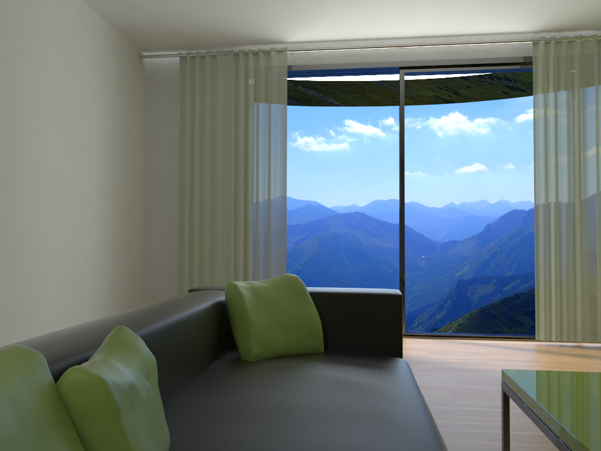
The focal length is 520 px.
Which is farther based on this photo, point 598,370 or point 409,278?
point 409,278

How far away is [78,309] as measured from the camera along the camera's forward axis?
3817mm

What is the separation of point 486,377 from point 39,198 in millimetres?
3080

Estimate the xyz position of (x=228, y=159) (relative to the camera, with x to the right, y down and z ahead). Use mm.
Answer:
(-660, -601, 4737)

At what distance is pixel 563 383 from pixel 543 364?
6.37 ft

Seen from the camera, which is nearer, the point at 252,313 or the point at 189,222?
the point at 252,313

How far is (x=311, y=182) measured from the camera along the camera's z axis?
427 inches

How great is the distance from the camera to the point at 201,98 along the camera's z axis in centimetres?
481

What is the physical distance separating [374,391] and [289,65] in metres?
3.74

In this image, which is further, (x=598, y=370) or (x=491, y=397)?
(x=598, y=370)

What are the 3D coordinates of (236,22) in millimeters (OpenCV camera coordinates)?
(-523, -1655, 4236)

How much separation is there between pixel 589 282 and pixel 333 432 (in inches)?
150

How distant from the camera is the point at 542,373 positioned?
2022 millimetres

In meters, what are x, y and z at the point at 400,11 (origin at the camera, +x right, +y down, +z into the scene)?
(0.77, -1.66, 4.03)

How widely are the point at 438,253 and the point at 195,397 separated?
31.4 feet

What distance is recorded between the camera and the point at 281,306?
2.22m

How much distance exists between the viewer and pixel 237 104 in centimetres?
478

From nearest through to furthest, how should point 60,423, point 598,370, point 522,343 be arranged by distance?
point 60,423 < point 598,370 < point 522,343

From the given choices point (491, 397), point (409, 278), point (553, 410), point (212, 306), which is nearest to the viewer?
point (553, 410)

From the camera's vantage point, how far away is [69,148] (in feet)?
12.2

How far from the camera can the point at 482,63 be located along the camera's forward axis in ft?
15.1

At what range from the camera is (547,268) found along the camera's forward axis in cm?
439

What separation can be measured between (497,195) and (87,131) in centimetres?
842
